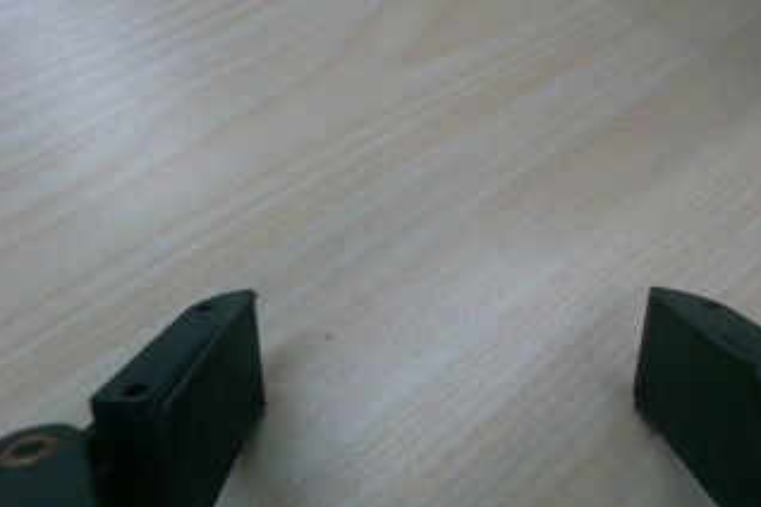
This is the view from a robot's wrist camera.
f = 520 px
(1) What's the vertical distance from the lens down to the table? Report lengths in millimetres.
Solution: 109
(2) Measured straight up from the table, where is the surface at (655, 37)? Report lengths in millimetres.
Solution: 0
